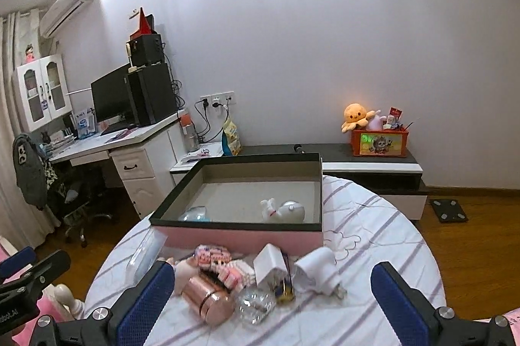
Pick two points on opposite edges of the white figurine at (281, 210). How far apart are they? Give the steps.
Real size ≈ 6.3 cm
Edges: (262, 210), (304, 210)
Size in the image = 304 - 262 = 42 px
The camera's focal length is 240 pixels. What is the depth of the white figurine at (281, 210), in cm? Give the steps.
Depth = focal length · real size / size in the image = 240 · 6.3 / 42 = 36.0 cm
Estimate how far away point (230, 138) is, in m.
1.406
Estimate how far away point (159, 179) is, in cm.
126.4
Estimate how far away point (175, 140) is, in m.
1.402
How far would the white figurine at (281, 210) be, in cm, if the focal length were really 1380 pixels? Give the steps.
Depth = focal length · real size / size in the image = 1380 · 6.3 / 42 = 207.0 cm
